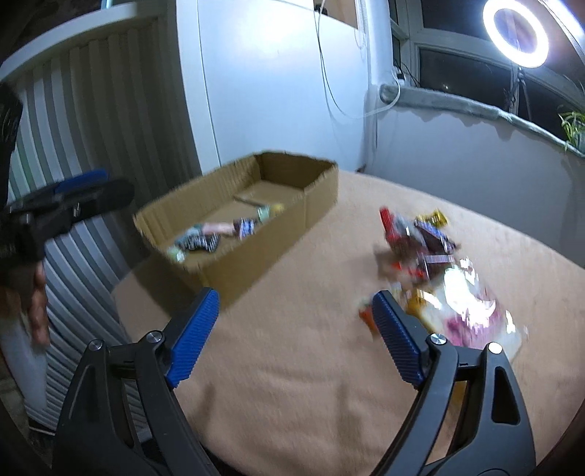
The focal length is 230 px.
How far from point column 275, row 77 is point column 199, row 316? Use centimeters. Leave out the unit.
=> 43.3
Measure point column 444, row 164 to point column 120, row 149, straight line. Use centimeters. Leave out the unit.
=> 88.2
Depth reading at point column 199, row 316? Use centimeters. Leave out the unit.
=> 8.8
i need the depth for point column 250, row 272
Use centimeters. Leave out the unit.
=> 21.5
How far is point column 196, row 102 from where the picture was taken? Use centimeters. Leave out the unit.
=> 26.4
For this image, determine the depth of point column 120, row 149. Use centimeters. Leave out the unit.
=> 29.7
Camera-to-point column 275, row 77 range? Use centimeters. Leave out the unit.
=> 36.1
